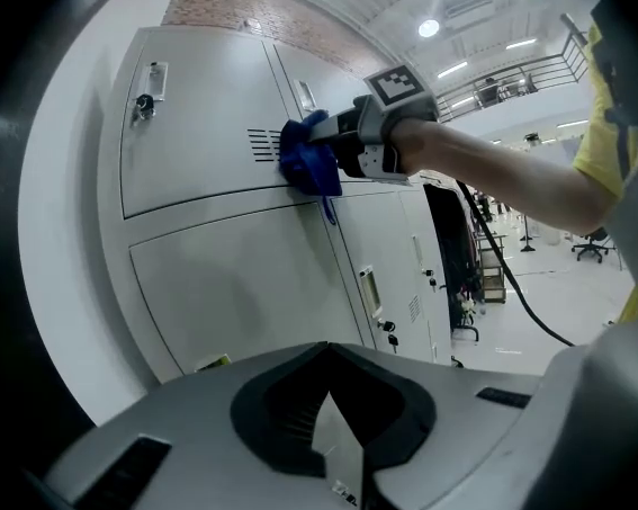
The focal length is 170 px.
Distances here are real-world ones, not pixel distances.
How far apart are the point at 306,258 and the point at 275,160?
0.525 feet

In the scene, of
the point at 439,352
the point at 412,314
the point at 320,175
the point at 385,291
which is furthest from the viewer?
the point at 439,352

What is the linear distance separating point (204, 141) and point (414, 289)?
23.04 inches

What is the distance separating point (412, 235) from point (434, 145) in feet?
1.243

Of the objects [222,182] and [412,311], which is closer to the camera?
[222,182]

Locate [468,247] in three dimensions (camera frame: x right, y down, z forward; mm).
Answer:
(1231, -67, 1114)

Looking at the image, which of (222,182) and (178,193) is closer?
(178,193)

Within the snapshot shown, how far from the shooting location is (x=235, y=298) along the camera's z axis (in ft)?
0.626

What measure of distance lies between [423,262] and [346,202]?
15.44 inches

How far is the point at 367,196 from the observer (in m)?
0.368

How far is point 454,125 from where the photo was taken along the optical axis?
294.3cm

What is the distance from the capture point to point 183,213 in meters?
0.165

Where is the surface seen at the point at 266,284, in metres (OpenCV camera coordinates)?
(-0.069, 0.038, 0.215)

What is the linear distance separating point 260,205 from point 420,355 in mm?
629

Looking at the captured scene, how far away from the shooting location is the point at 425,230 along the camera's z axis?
0.578 m

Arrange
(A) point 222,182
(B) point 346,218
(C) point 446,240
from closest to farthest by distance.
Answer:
(A) point 222,182 → (B) point 346,218 → (C) point 446,240

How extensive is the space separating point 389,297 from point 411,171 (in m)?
0.287

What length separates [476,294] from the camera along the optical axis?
149.1cm

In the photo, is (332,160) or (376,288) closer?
(332,160)

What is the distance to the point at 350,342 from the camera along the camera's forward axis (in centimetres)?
28.8

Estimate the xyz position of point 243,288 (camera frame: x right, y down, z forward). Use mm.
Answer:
(-92, 41, 198)

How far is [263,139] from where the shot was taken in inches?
9.14

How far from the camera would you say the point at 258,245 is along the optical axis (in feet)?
0.705
